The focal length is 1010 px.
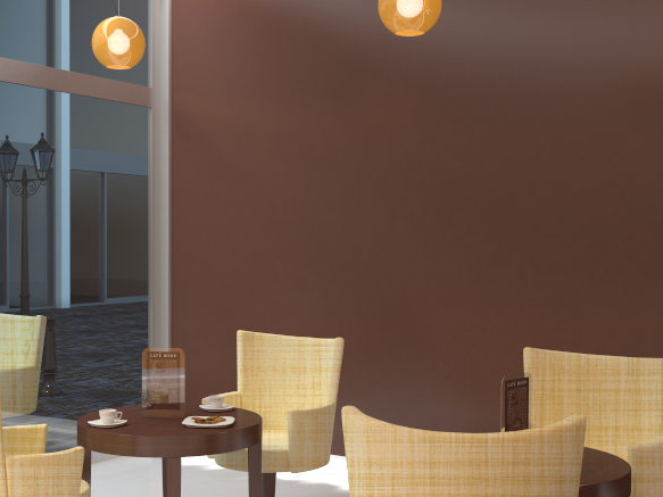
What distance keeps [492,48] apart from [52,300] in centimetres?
320

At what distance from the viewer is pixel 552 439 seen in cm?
289

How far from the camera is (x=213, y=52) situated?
23.6 feet

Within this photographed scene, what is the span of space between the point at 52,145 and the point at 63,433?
6.23ft

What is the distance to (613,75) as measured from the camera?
18.4 ft

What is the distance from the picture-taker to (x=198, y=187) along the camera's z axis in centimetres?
728

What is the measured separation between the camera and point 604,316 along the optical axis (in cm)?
566

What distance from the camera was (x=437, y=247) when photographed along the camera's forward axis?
6.30m

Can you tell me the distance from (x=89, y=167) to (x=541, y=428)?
461 centimetres

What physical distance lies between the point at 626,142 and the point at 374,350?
6.75 ft

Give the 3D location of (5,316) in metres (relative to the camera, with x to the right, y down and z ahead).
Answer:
(-2.01, 0.42, 6.14)

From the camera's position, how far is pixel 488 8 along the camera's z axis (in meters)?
6.10

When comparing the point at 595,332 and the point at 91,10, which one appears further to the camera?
the point at 91,10

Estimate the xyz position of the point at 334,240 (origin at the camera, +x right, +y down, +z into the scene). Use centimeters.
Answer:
(2, -5, 670)

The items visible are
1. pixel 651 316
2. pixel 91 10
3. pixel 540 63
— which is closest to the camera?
pixel 651 316

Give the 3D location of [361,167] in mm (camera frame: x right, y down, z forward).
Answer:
(191, -526, 6597)

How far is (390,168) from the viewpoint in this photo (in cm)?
648

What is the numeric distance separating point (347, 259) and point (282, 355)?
1149mm

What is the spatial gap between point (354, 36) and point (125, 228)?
208 cm

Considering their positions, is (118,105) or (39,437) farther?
(118,105)

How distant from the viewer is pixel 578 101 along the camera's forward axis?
18.9 ft

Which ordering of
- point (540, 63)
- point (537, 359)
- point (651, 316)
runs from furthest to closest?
point (540, 63)
point (651, 316)
point (537, 359)

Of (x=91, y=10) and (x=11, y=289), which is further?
(x=91, y=10)
